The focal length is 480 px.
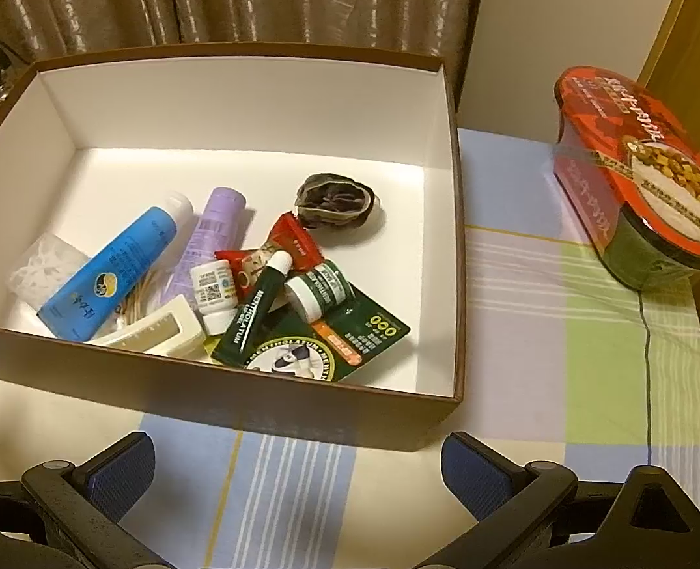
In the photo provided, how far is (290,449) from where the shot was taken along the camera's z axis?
0.294 m

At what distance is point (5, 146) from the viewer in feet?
1.008

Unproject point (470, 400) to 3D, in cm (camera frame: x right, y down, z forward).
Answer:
(8.2, 7.7, 31.5)

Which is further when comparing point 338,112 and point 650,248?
point 338,112

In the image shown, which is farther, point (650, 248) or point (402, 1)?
point (402, 1)

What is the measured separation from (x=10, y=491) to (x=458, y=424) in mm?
279

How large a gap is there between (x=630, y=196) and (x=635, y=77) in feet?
0.728

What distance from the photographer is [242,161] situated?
410 mm

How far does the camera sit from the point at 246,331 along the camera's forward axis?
301 mm

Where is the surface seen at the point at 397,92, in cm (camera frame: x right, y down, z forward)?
(3.8, -14.4, 34.5)

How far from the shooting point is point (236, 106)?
1.210 ft

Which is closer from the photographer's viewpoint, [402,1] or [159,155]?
[159,155]

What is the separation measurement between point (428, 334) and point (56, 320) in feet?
0.780

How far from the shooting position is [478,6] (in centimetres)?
110.3

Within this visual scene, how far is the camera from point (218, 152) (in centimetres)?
41.5

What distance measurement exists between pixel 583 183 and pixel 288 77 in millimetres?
247

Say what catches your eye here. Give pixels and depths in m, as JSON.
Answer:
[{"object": "red-lidded instant noodle bowl", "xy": [647, 183], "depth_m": 0.303}]

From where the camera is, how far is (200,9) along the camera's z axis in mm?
1149
